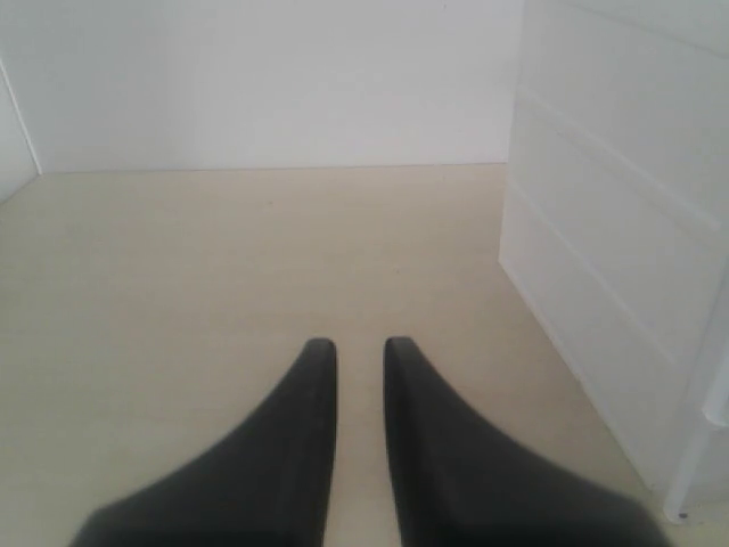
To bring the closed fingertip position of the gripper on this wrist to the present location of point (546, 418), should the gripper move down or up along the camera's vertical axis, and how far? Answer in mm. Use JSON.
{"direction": "down", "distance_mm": 49}

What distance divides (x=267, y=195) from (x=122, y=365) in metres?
0.220

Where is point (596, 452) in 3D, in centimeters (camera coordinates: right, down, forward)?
(10.3, 9.0, 24.9)

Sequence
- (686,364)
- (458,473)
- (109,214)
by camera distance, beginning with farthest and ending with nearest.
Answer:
1. (109,214)
2. (686,364)
3. (458,473)

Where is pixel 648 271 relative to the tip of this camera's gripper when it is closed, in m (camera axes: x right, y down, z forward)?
(0.108, -0.023, 0.098)

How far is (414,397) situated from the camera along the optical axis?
89mm

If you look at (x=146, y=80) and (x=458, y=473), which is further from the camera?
(x=146, y=80)

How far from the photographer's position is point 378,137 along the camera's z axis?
53.3 centimetres

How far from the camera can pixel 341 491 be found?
0.237 m

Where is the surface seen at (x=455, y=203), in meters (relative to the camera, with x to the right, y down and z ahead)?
(0.077, -0.037, 0.464)

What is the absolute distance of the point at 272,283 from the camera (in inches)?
14.60

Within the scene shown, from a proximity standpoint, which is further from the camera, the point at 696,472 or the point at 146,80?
the point at 146,80

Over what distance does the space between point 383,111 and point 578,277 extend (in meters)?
0.296

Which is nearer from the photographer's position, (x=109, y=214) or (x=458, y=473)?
(x=458, y=473)

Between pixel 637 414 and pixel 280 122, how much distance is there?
1.295 feet

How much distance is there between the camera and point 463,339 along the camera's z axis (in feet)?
1.036

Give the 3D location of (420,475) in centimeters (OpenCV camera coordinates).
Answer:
(0.8, 3.0, 7.4)

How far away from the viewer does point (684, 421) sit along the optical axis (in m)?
0.213

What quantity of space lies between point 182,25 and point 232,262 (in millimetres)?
230

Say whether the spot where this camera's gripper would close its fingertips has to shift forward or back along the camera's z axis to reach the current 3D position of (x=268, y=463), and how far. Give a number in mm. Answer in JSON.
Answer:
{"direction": "back", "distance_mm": 52}

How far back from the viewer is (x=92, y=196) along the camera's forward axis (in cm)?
50.3

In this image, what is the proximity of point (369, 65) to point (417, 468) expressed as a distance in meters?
0.465

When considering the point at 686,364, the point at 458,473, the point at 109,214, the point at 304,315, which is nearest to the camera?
the point at 458,473

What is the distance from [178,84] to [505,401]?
1.319 feet

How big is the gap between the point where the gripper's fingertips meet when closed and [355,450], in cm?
14.6

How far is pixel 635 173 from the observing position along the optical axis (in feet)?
0.718

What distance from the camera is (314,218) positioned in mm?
452
